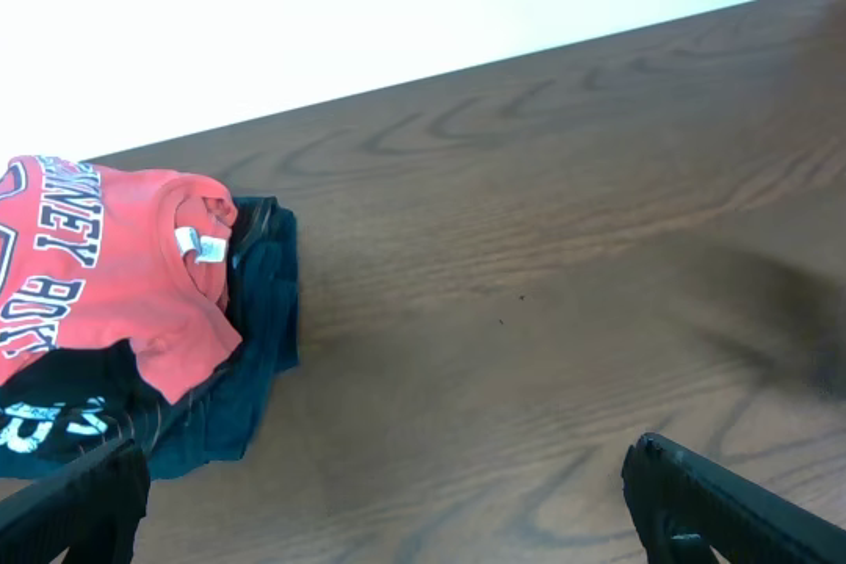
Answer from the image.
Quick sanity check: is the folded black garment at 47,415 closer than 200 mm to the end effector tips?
No.
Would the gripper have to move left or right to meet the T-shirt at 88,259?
Left.
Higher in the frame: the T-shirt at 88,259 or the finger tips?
The T-shirt at 88,259.
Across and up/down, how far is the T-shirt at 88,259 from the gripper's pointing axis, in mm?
240 mm left and 90 mm down.
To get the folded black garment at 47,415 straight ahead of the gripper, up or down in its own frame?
Down.
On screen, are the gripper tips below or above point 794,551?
Above.
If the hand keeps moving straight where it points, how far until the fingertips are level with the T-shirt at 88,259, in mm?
About 301 mm.
